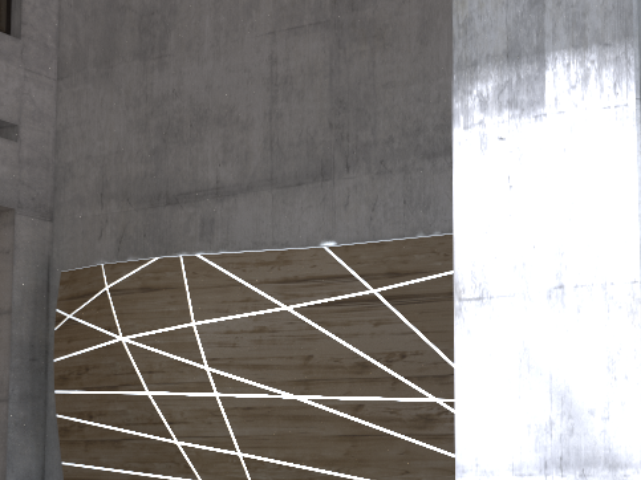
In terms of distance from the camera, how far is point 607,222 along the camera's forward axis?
2231 mm

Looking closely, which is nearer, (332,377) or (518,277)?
(518,277)

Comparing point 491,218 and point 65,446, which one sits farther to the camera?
point 65,446

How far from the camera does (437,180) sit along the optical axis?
6.39 meters

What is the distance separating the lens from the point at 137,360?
6.95m

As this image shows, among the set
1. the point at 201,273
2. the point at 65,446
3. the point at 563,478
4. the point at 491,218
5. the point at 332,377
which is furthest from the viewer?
the point at 65,446

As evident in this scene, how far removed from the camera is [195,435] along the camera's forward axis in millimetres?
6772

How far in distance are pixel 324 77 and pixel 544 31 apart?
181 inches

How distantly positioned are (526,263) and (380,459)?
13.3 ft

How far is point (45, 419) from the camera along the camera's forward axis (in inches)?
305

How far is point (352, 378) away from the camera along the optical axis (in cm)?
640

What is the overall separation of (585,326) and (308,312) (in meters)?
4.42

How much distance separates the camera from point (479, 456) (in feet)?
7.54

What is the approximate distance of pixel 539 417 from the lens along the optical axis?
2.24 metres

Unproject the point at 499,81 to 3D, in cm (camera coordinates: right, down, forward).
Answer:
(37, -33, 241)

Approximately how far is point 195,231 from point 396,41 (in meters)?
1.72

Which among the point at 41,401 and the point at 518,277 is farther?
the point at 41,401

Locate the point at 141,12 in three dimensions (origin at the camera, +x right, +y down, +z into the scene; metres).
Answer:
(-1.16, -1.47, 7.83)

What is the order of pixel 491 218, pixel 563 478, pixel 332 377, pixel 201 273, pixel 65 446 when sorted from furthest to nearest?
pixel 65 446
pixel 201 273
pixel 332 377
pixel 491 218
pixel 563 478

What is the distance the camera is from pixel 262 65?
283 inches

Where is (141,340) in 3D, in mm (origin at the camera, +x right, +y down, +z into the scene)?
(-1058, 599, 6954)

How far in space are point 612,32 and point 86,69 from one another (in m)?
6.17

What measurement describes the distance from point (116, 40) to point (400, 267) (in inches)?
109
